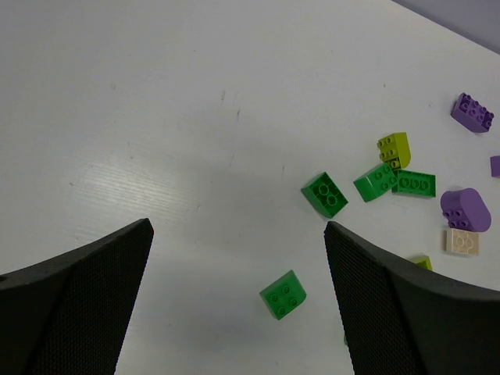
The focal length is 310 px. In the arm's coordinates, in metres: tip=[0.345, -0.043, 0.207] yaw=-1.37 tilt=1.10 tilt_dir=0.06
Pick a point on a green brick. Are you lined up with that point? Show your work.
Green brick: pixel (283, 294)
Spot straight below the gripper: (196, 239)
Gap right in the image ≈ 0.095 m
Gap up in the image ≈ -0.057 m
Image right, in the arm's axes = (cos(yaw), sin(yaw)) = (cos(-1.37), sin(-1.37)) = (0.199, -0.980)
Image up, in the arm's axes = (-sin(yaw), cos(yaw)) = (0.980, 0.199)
Move = gap right × image right + gap up × image up = 0.095 × (0.199, -0.980) + (-0.057) × (0.980, 0.199) = (-0.037, -0.104) m
New position = tip + move = (0.345, -0.043) + (-0.037, -0.104) = (0.308, -0.147) m
Length of the move = √((-0.037)² + (-0.104)²) = 0.110 m
Lined up (within 0.02 m)? 0.110 ≥ 0.02, so no
